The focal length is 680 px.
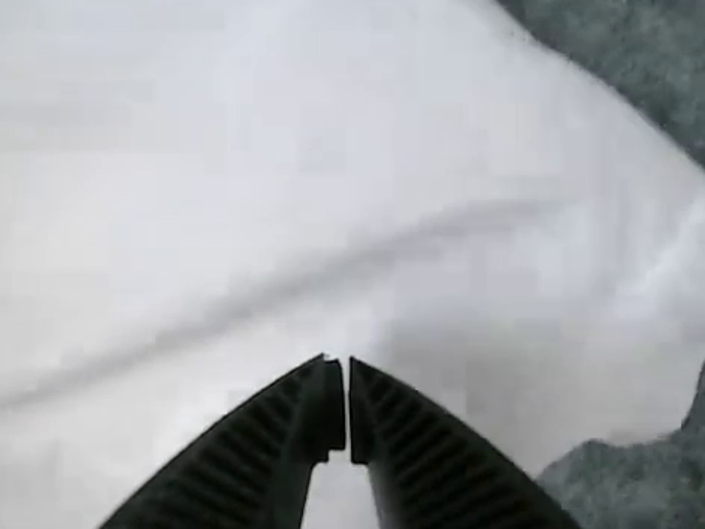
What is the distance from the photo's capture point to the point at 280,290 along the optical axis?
0.152m

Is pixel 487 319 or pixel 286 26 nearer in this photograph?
pixel 286 26

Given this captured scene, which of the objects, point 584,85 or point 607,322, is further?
point 607,322

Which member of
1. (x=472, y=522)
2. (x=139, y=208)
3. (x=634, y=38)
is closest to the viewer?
(x=472, y=522)

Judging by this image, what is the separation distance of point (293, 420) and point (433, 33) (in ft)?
0.248

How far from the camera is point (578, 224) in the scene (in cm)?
14.2

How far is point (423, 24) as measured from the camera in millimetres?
129

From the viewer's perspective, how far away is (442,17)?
128mm

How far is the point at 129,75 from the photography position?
13.7cm

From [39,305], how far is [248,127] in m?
0.065

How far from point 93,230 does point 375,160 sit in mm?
63

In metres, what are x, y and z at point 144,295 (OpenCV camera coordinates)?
(-0.047, 0.007, 0.156)

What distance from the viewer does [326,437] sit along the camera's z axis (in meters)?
0.124

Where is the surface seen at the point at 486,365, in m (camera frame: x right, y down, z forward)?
(0.031, 0.024, 0.157)

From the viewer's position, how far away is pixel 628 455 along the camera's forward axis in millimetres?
165

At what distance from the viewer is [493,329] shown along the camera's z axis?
0.153 meters

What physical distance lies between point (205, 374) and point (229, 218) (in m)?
0.040

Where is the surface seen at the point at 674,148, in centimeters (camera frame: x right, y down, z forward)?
(6.5, -2.3, 13.5)

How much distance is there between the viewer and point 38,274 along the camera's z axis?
0.156 metres

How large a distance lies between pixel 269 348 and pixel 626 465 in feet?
0.308

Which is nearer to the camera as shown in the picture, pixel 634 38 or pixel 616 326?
pixel 634 38

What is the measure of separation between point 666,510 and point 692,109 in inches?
4.06

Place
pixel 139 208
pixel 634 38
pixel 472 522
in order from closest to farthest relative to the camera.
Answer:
pixel 472 522 → pixel 634 38 → pixel 139 208
